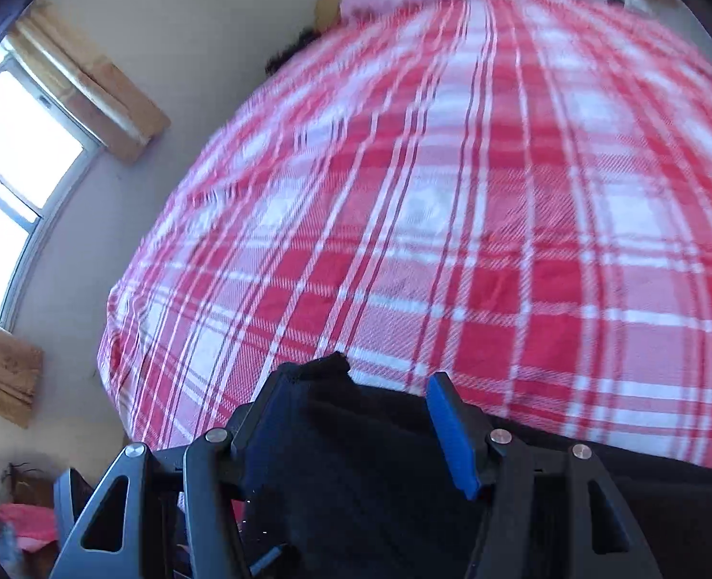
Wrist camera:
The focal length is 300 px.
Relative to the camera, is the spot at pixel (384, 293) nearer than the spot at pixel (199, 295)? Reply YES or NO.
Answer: YES.
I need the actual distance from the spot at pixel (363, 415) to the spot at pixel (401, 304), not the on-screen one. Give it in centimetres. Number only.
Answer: 7.6
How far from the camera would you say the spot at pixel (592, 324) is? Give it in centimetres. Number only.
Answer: 11.5
